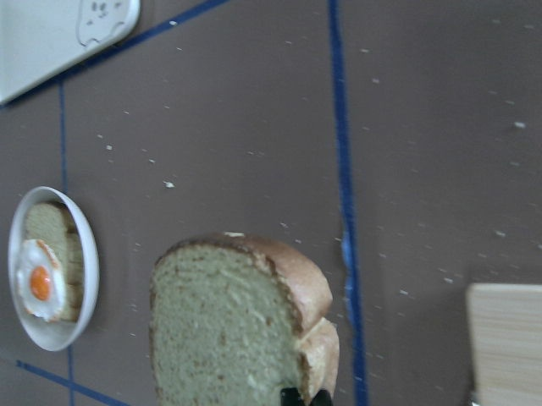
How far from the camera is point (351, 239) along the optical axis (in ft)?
0.910

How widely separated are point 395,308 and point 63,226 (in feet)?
1.262

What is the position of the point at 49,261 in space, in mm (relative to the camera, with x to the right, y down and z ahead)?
(-265, 72, 466)

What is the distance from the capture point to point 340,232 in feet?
0.925

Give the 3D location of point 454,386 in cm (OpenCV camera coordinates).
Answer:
(11.0, 11.2, 23.6)

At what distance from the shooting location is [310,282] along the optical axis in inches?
5.72

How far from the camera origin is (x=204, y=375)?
0.158 m

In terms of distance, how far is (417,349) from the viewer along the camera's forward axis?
9.84 inches

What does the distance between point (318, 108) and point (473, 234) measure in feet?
0.453

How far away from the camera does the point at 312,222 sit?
0.969 ft

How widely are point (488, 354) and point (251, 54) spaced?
0.902ft

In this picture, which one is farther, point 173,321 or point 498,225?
point 498,225

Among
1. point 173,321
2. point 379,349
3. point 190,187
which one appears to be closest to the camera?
point 173,321

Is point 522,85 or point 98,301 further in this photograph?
point 98,301

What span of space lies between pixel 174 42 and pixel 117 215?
0.642ft

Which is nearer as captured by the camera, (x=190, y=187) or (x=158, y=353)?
(x=158, y=353)

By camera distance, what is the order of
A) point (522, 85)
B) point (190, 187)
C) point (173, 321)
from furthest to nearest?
point (190, 187), point (522, 85), point (173, 321)

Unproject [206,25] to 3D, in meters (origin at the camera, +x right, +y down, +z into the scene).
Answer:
(-0.061, -0.163, 0.361)

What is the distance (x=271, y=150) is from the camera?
31.8cm

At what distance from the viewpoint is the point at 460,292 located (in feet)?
0.774

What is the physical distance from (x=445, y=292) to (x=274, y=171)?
15.2 cm

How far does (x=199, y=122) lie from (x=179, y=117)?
0.028m

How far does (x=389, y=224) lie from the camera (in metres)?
0.262
